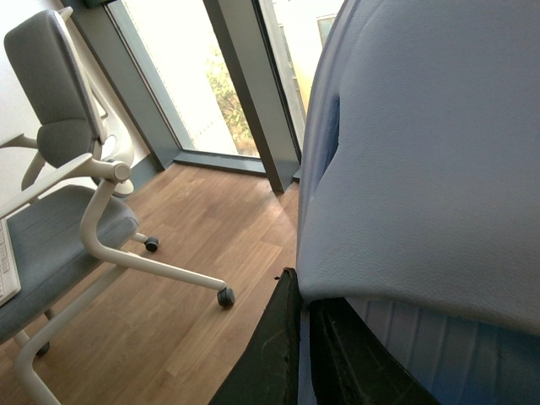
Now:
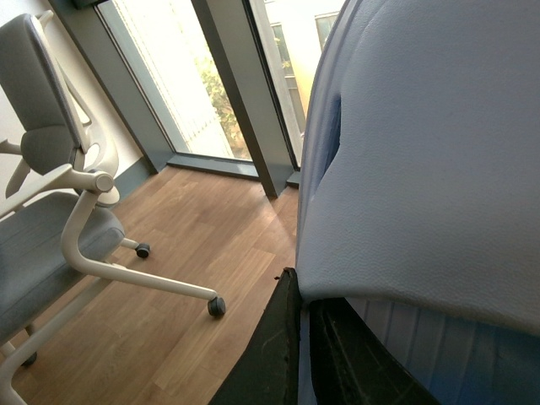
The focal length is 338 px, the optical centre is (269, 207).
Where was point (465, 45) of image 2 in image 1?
moved
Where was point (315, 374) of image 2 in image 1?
on the gripper
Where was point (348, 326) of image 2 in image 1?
on the gripper
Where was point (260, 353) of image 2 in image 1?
on the gripper
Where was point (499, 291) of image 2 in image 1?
on the gripper
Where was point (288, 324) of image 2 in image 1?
on the gripper
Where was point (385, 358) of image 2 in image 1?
on the gripper
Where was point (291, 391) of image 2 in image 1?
on the gripper
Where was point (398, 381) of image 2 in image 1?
on the gripper
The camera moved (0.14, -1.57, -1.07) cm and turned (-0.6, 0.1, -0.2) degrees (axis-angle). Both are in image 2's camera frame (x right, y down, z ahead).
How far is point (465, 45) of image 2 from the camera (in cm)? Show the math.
Same point in image 1: it moved, so can't triangulate
Estimated depth: about 6.9 cm
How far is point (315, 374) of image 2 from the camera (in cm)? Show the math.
Same point in image 1: it moves with the camera, so can't triangulate
Estimated depth: about 8.1 cm
